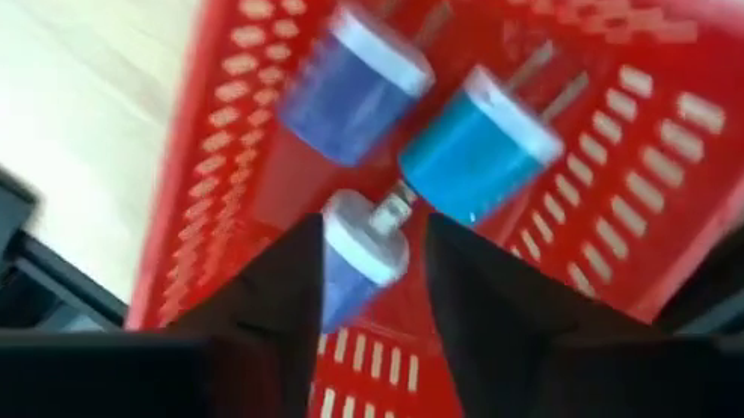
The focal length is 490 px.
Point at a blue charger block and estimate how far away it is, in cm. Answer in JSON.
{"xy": [489, 145], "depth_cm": 12.4}
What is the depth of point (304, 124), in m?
0.135
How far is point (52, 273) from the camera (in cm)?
20.6
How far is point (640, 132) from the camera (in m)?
0.124
